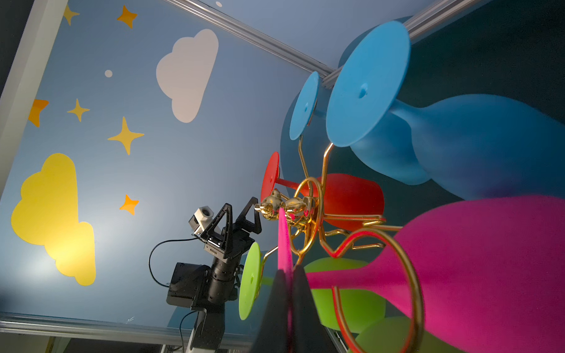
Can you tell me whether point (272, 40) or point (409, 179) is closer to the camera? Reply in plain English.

Comparing how far point (272, 40) and point (409, 179) are from the camera, the nearer is point (409, 179).

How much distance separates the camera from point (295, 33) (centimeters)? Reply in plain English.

The distance between the lens and point (295, 33) is 63.5 cm.

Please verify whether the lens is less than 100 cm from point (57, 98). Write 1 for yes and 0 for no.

1

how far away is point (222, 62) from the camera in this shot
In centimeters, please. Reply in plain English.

Looking through the camera, point (222, 62) is about 71.7 cm away.

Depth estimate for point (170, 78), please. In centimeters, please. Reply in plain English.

Looking through the camera, point (170, 78) is about 68.5 cm away.

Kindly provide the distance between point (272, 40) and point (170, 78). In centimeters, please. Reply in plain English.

Going straight from point (272, 40) to point (170, 78) covers 36.7 cm.

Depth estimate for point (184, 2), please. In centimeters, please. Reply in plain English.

Point (184, 2) appears at a camera distance of 64.5 cm.

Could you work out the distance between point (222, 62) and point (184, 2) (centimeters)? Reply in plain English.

Measured point to point, point (222, 62) and point (184, 2) are 19.9 cm apart.

